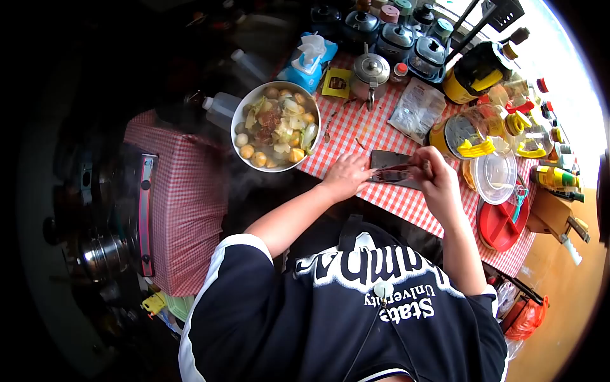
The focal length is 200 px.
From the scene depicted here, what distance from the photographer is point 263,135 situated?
42.7cm

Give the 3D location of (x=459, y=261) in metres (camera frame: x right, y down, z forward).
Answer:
(0.237, 0.106, 0.241)

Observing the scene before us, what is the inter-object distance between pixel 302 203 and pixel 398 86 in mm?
405

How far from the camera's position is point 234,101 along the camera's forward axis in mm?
574

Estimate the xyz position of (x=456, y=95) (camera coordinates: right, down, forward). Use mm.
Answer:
(375, -265, 361)

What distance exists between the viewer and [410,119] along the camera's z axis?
1.420 feet

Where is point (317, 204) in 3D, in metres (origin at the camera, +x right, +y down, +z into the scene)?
(0.005, 0.016, 0.402)

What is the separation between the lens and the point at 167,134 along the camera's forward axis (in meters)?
0.671

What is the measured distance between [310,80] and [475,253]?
0.498 m

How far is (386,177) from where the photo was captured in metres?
0.325

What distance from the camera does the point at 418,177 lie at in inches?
10.18

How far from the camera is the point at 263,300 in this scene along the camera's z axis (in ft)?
0.632

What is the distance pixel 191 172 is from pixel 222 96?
43.5 cm

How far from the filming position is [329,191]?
41.1cm

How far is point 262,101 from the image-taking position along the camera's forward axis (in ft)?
1.405

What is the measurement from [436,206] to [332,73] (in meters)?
0.429
